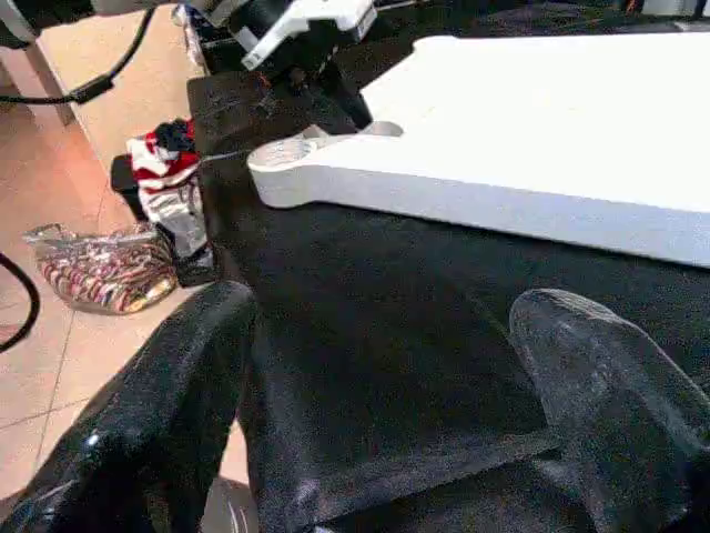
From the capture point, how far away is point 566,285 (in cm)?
24.1

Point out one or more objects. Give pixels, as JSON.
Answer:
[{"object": "patterned bag", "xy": [100, 268]}]
